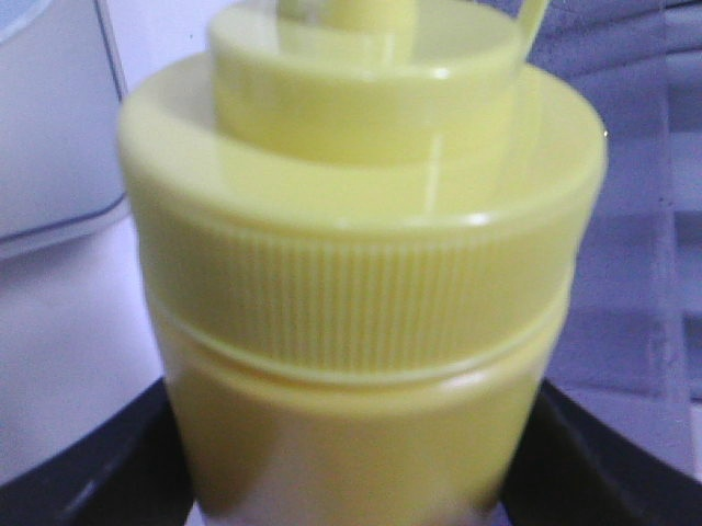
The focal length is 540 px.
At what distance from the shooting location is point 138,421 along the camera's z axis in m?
0.080

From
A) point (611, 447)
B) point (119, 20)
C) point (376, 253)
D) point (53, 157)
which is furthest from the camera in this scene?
point (119, 20)

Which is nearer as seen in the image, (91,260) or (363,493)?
(363,493)

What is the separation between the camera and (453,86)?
7.0 centimetres

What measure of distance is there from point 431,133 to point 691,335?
37.15 inches

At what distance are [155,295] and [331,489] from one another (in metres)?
0.033

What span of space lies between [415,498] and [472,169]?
4.4 cm

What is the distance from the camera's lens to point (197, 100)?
7.3cm

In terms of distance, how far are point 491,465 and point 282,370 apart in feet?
0.115

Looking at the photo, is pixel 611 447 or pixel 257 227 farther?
pixel 611 447

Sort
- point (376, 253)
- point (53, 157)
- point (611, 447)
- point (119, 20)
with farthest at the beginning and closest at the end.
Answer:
1. point (119, 20)
2. point (53, 157)
3. point (611, 447)
4. point (376, 253)

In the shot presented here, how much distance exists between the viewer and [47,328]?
20.1cm

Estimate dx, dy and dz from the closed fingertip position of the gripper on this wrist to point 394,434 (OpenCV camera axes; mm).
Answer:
(2, -10, -53)

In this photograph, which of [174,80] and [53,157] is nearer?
[174,80]

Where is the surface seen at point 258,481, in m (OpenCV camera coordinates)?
(-0.012, 0.030, 0.070)

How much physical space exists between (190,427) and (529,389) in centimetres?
4.9

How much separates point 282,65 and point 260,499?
51mm

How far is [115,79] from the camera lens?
0.603ft

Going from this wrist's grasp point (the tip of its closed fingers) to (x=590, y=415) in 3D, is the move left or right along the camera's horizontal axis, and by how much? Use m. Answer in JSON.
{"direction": "right", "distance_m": 0.033}

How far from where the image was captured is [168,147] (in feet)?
0.205

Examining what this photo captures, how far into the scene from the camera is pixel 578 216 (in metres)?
0.083

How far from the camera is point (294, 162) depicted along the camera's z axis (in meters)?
0.060

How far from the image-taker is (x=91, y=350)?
21.4cm

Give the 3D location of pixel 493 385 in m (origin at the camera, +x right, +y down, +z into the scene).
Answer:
(0.018, 0.017, 0.068)

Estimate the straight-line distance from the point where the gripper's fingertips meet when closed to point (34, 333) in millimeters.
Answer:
142

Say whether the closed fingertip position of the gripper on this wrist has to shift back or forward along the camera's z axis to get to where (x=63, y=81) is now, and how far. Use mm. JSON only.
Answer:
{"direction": "forward", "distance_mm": 54}

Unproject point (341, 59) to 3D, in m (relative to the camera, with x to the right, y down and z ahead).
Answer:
(-0.001, -0.022, 0.062)
